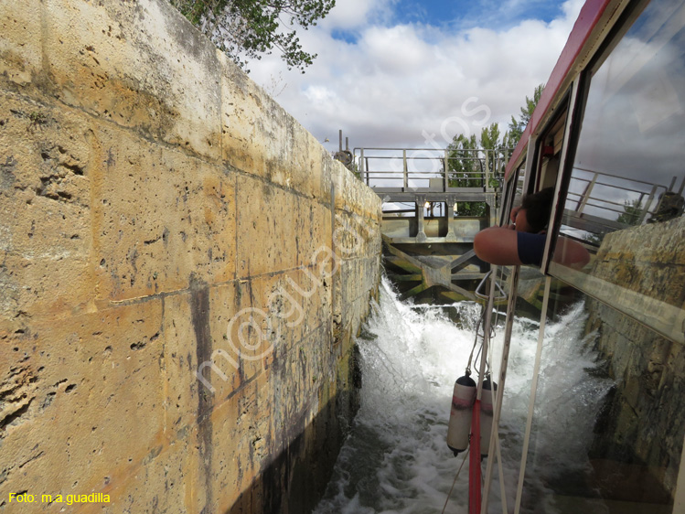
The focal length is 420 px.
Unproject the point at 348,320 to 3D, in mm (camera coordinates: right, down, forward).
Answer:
(75, 751, 4988)

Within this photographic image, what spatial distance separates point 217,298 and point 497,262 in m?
1.22

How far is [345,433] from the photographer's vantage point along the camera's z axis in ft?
14.9

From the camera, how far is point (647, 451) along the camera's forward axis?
65 centimetres

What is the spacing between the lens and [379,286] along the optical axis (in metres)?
8.56

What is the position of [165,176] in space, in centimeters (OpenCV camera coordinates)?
(-64, -29, 153)

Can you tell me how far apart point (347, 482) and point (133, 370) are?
3.22 metres

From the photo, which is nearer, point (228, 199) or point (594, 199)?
point (594, 199)

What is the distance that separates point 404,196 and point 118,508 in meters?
11.2

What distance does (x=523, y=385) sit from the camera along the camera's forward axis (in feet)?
5.20

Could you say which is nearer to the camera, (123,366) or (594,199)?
(594,199)

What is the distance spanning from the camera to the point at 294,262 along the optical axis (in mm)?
2953

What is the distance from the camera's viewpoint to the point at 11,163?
3.25 feet

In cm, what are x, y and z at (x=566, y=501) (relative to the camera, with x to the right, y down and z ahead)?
(52, 57, 99)

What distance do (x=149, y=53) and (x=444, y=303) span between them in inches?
393

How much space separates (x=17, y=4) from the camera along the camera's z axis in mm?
1003

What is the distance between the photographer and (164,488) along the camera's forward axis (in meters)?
1.53

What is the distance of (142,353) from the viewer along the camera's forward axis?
1.41m

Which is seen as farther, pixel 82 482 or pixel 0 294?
pixel 82 482

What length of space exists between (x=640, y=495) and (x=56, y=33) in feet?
5.27

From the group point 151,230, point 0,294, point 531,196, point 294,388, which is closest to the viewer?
point 0,294

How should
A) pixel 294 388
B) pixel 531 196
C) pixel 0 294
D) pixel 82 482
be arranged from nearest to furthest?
pixel 0 294 < pixel 82 482 < pixel 531 196 < pixel 294 388

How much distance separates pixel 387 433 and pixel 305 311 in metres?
2.56
